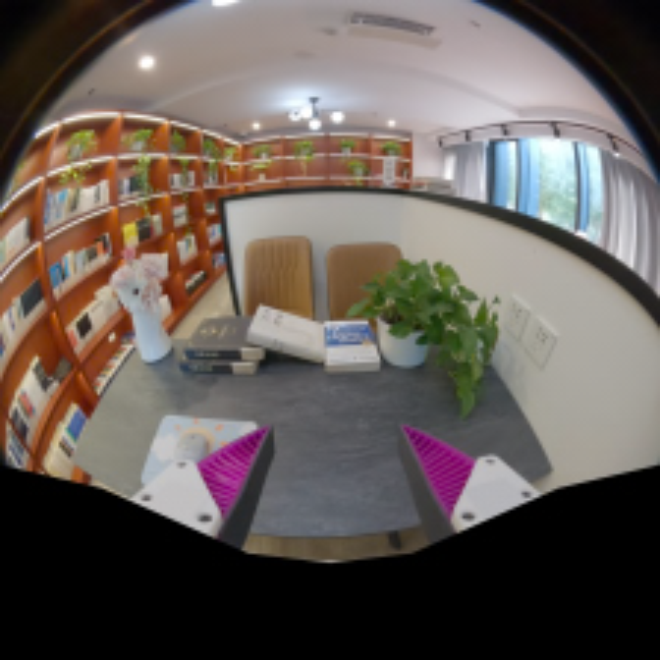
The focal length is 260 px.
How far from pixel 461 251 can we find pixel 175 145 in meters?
2.912

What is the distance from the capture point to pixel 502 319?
1.980 ft

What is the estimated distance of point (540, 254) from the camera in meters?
0.416

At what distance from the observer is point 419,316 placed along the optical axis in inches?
19.38

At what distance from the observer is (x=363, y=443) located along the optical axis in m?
0.473

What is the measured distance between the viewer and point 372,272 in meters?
1.253

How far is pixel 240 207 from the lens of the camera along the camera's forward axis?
140.4 centimetres

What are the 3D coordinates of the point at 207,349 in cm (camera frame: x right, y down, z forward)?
(-33.1, 5.3, 63.8)

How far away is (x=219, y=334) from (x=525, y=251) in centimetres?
85.4

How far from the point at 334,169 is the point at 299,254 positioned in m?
3.541

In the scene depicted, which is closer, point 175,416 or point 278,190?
point 175,416

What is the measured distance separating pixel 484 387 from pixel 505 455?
0.711 ft

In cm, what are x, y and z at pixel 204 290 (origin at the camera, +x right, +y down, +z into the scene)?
(-166.0, -51.6, 309.6)

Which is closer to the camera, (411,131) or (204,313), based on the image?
(204,313)

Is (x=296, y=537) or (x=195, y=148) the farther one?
(x=195, y=148)

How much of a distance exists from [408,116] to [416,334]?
144.65 inches

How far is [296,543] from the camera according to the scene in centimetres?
77.3

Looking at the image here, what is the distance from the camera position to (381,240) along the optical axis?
153.6cm

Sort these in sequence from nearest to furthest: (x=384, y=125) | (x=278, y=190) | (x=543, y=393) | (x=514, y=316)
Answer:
(x=543, y=393), (x=514, y=316), (x=278, y=190), (x=384, y=125)

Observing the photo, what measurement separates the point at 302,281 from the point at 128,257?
3.422 ft

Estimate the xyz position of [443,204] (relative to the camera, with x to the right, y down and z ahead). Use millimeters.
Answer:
(463, -511, 897)

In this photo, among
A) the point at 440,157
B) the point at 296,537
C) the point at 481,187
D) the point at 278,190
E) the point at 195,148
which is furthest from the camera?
the point at 440,157

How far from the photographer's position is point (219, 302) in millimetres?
2954
